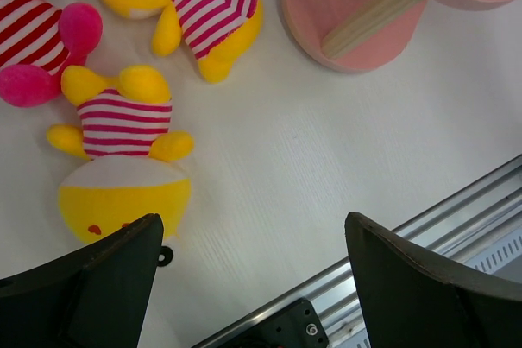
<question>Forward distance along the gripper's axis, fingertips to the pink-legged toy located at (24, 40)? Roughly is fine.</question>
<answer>about 0.19 meters</answer>
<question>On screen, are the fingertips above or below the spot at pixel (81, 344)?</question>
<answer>above</answer>
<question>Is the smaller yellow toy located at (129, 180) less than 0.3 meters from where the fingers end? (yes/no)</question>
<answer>yes</answer>
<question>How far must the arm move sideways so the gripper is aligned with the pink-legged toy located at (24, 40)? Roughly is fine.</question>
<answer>0.20 meters to the left</answer>
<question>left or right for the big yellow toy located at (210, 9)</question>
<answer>left</answer>
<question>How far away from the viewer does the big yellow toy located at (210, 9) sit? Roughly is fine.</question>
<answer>about 0.31 meters</answer>
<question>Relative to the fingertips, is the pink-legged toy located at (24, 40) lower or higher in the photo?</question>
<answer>higher</answer>
